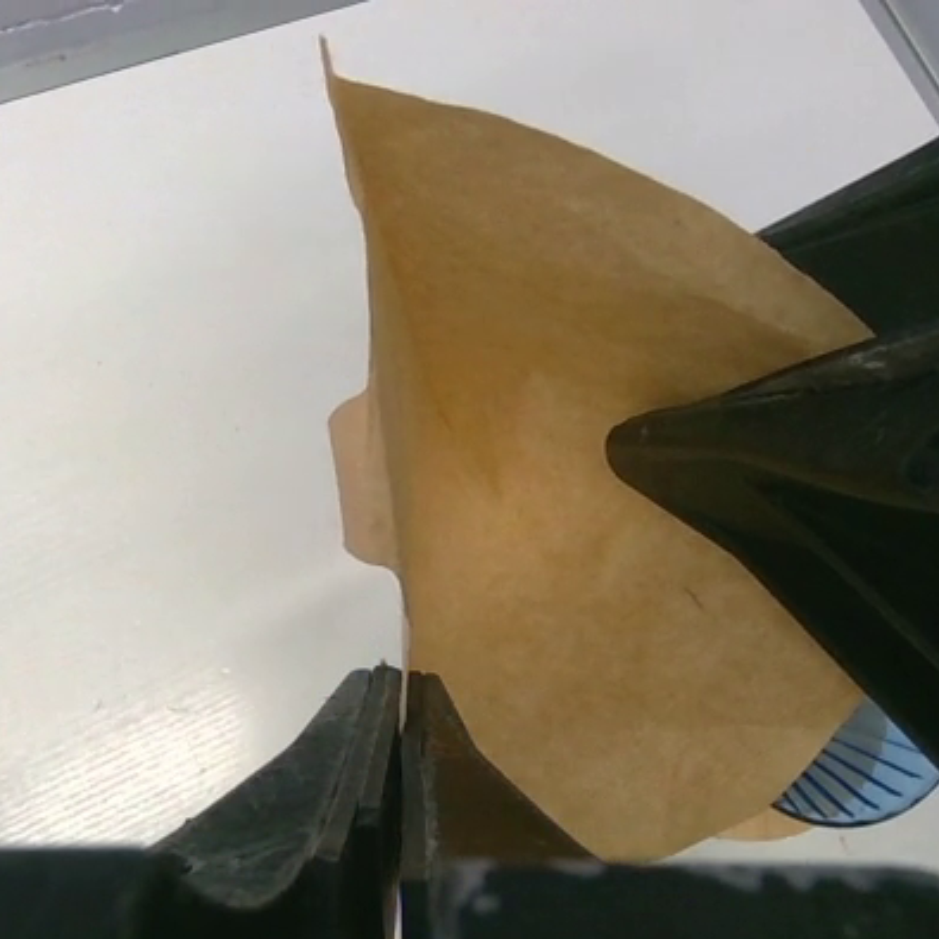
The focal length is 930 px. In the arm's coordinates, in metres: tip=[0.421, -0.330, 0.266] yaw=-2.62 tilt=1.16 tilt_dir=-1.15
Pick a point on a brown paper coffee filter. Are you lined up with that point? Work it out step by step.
Brown paper coffee filter: pixel (702, 688)
Where the gripper would land if lowered vertically: (293, 768)
Error right in the picture ≈ 0.052 m
Error up in the picture ≈ 0.001 m
Picture right, in the arm's axes = (cos(yaw), sin(yaw)) = (cos(-2.62), sin(-2.62)) = (-0.867, -0.498)
Picture up, in the arm's axes = (-sin(yaw), cos(yaw)) = (0.498, -0.867)
Move = error right * picture right + error up * picture up = 0.052 * (-0.867, -0.498) + 0.001 * (0.498, -0.867) = (-0.045, -0.027) m
Goal = tip + move = (0.421, -0.330) + (-0.045, -0.027) = (0.376, -0.357) m
Distance to move = sqrt((-0.045)^2 + (-0.027)^2) = 0.052 m
Lined up (within 0.02 m)? 0.052 >= 0.02, so no
